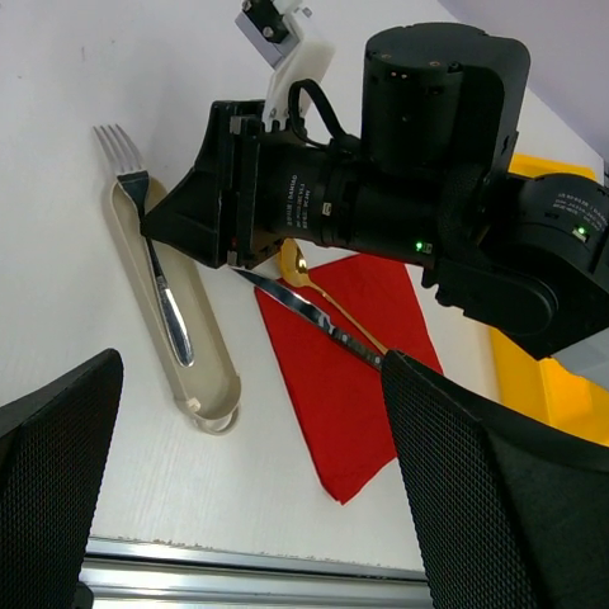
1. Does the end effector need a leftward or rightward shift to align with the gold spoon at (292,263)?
Right
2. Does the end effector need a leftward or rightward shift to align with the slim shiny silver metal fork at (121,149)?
Left
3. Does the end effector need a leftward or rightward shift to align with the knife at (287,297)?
Right
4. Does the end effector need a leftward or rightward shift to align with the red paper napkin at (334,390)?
Right
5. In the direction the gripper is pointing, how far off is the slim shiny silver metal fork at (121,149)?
About 0.254 m
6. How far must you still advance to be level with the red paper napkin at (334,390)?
About 0.152 m
